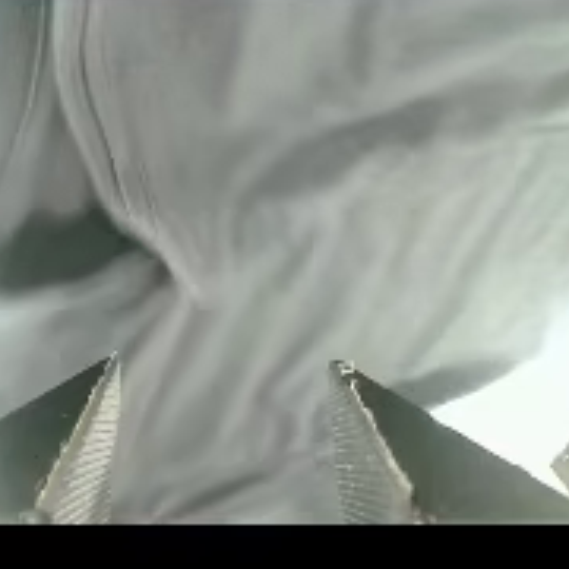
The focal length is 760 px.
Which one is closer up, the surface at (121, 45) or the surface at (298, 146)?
The surface at (121, 45) is the nearer one.
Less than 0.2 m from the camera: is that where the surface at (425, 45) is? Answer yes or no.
No.
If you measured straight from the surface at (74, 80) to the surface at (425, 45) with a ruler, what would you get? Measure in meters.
I get 0.141 m.
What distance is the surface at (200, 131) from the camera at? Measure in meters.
The surface at (200, 131) sits about 0.236 m away.
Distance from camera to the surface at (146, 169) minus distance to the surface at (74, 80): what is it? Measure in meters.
Something like 0.038 m.
